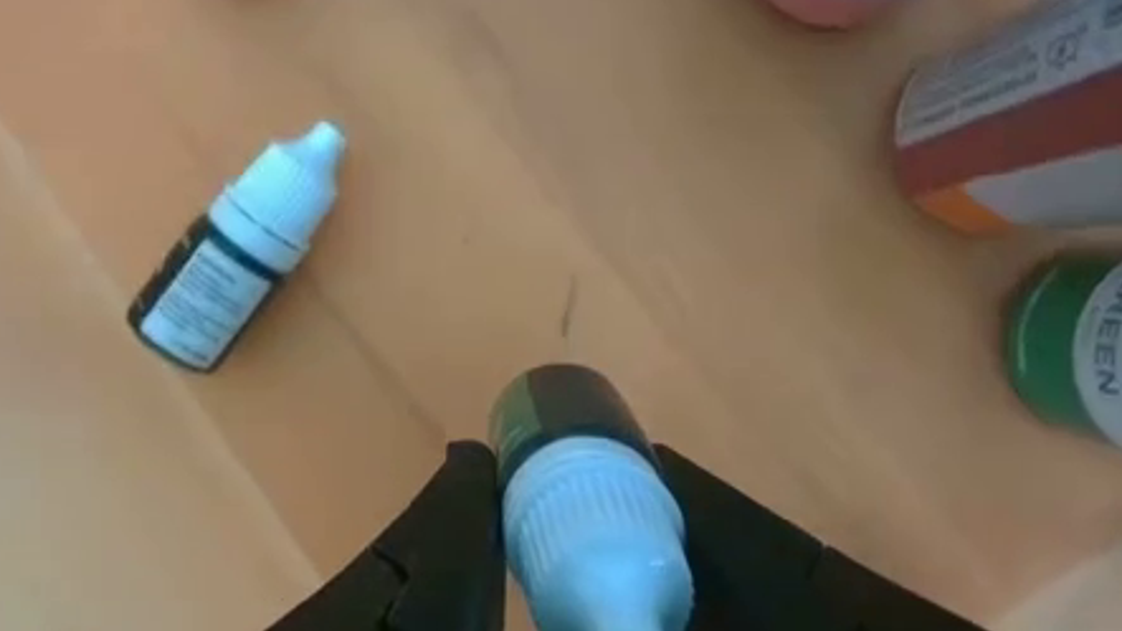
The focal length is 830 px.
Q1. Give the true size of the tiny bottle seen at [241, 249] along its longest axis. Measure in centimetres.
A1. 4.9

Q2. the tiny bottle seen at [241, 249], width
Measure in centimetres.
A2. 1.7

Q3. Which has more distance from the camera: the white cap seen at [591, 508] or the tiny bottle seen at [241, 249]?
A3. tiny bottle

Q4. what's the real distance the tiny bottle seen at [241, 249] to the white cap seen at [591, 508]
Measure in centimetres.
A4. 8.4

